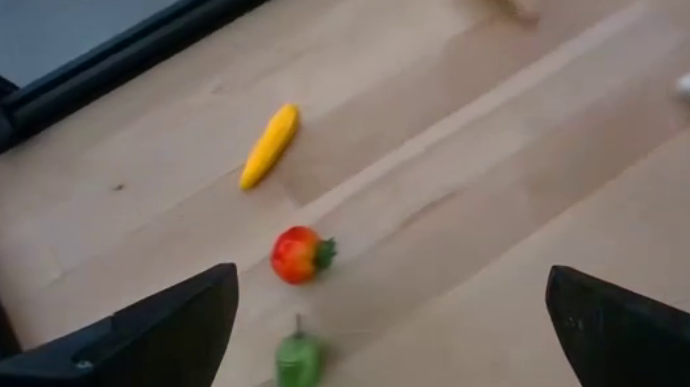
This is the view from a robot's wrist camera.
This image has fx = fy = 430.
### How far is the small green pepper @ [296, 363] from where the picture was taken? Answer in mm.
229

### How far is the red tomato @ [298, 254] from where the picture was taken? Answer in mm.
238

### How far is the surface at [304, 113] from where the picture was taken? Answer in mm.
295

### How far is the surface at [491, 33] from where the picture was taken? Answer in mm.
304

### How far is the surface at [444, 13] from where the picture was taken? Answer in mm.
310

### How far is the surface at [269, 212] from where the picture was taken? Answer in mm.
278

